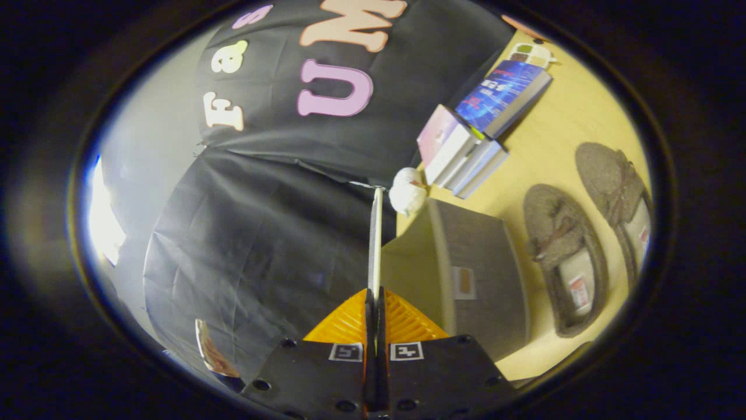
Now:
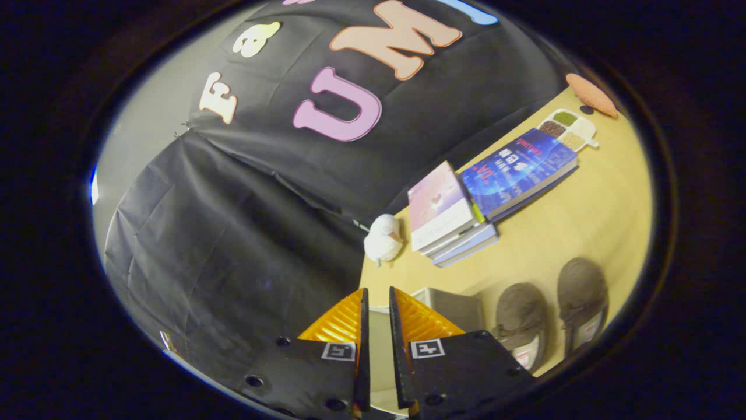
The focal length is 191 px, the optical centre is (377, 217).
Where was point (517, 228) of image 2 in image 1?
[522, 140]
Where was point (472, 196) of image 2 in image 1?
[468, 122]
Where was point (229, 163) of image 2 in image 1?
[253, 163]
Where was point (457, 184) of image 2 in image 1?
[452, 116]
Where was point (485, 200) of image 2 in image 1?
[479, 120]
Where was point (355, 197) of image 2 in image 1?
[377, 163]
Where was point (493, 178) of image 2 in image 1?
[481, 102]
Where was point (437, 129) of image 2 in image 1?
[428, 84]
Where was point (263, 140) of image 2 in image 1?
[277, 134]
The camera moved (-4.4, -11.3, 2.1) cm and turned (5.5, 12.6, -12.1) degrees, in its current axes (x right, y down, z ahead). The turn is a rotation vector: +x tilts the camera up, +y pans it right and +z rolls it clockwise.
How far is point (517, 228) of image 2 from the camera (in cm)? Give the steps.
Match in image 1: (522, 140)
Lens distortion: too large to triangulate
Depth ≈ 31.4 cm
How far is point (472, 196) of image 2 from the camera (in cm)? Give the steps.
Match in image 1: (468, 122)
Lens distortion: too large to triangulate
Depth ≈ 38.5 cm
